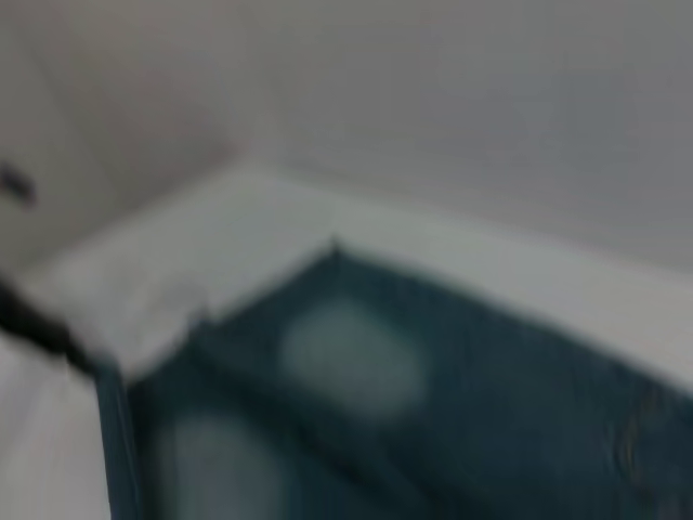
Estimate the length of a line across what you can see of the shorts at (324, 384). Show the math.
Real size ≈ 43.0 cm
Opposite edges: (133, 384), (667, 384)
Size in pixels = 667 - 133 = 534 px
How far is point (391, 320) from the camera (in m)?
0.545
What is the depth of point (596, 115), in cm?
47.1
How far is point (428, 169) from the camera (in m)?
0.673
